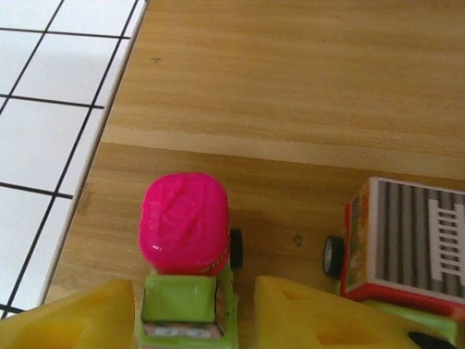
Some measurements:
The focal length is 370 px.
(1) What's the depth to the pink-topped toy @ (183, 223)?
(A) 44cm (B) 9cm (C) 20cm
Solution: (B) 9cm
